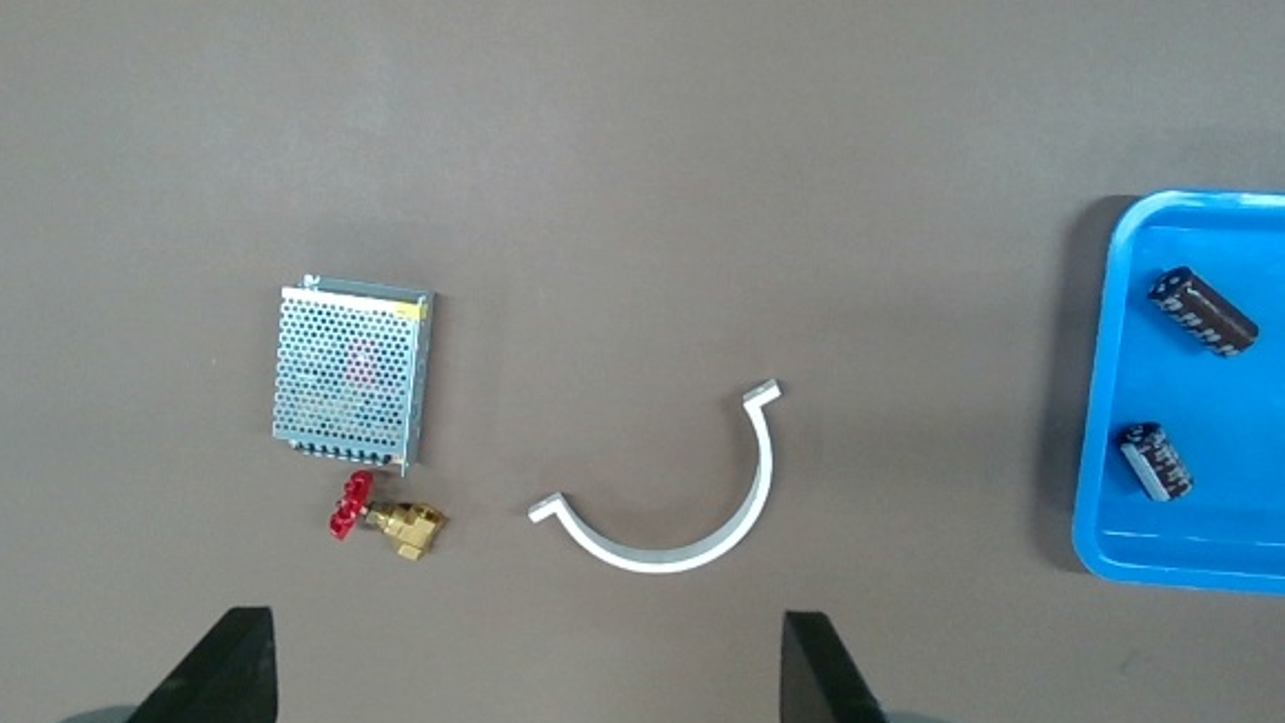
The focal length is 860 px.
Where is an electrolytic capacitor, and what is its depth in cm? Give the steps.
Pixel: (1184, 296)
Opposite edges: (1161, 278), (1245, 347)
Apparent span = √((1245 - 1161)² + (347 - 278)²) = 109 px
Actual span ≈ 6.8 cm
Depth = focal length · actual span / apparent span = 860 · 6.8 / 109 = 53.7 cm
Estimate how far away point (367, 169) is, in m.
0.617
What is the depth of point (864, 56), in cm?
57.6
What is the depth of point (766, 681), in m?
0.642
